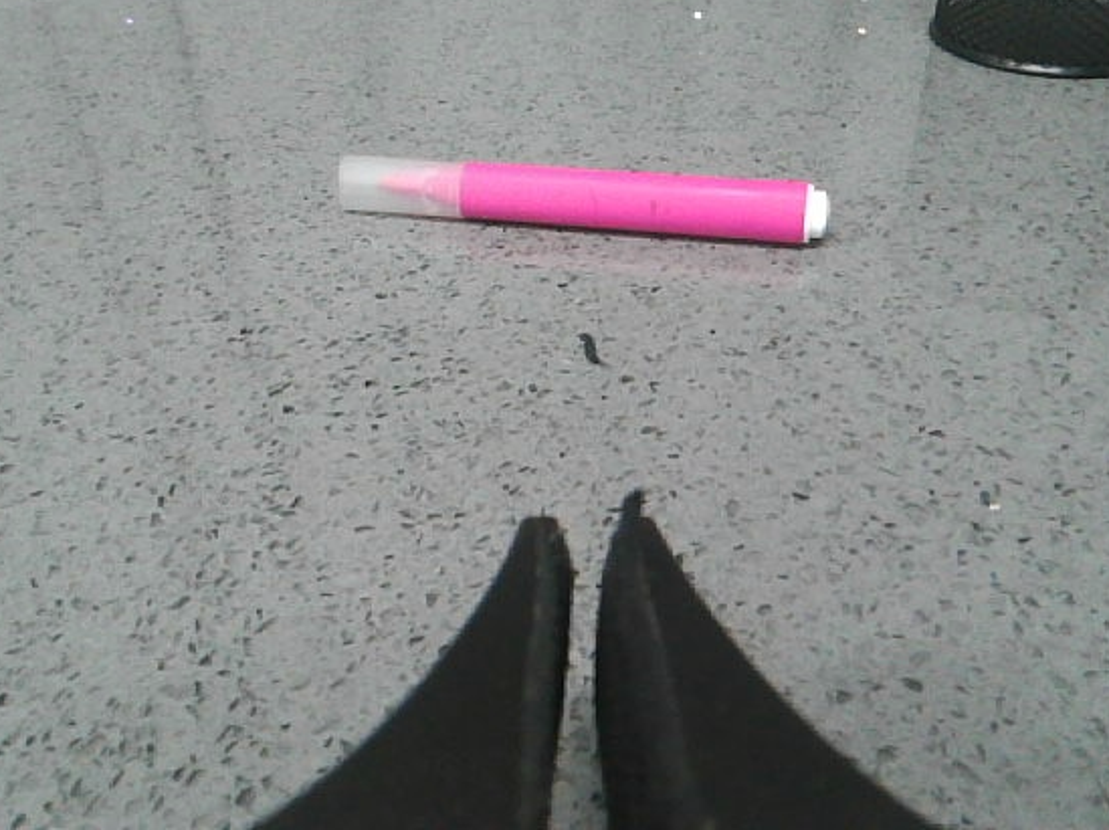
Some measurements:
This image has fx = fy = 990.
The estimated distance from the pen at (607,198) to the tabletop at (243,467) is 113 mm.
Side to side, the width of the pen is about 16 mm.
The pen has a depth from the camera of 260 mm.
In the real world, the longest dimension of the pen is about 135 mm.
